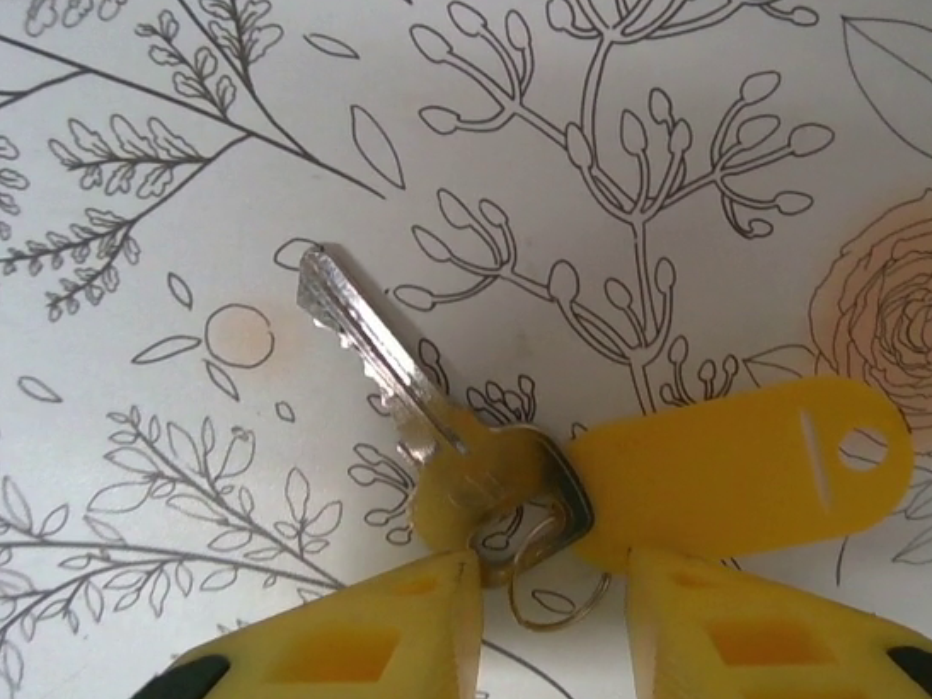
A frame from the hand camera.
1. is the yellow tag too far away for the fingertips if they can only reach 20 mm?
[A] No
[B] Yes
B
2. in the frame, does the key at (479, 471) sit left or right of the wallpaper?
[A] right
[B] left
B
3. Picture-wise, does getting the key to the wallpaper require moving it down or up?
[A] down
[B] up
B
